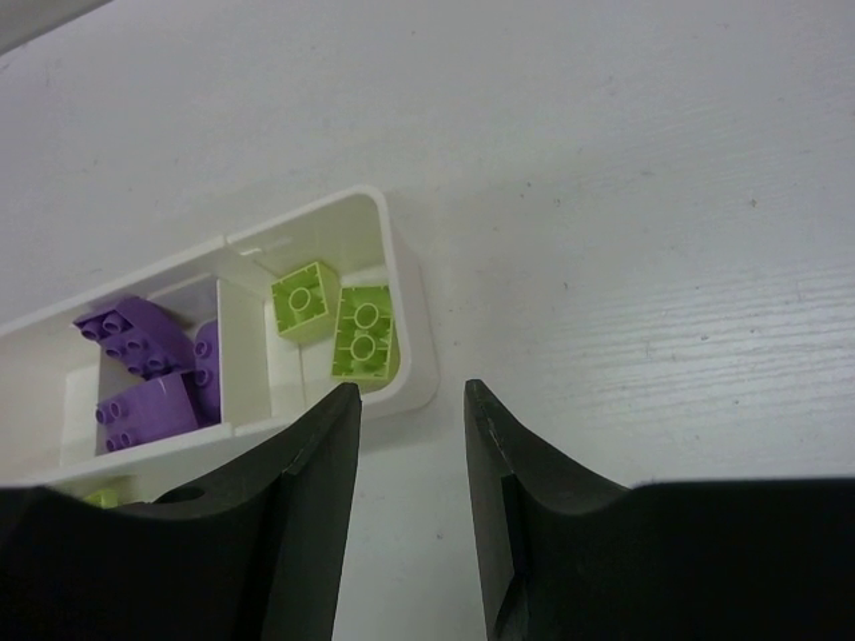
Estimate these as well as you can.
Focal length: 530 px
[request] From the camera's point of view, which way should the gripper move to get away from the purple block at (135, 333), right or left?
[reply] right
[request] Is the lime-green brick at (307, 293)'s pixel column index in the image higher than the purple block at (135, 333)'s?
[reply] yes
